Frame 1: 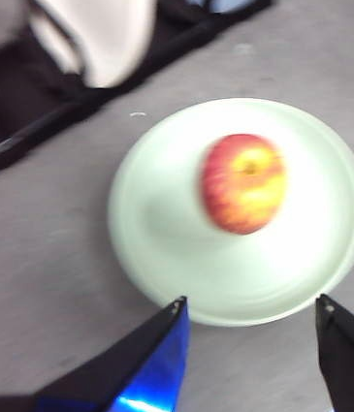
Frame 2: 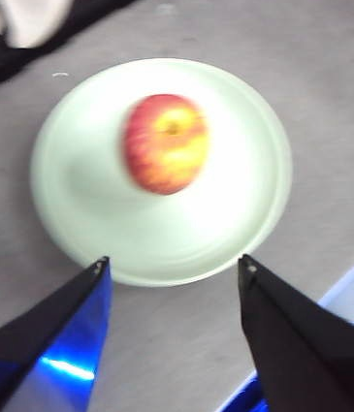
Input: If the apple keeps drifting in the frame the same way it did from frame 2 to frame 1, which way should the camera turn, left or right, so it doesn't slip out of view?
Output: right
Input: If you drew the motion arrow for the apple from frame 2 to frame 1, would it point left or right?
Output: right
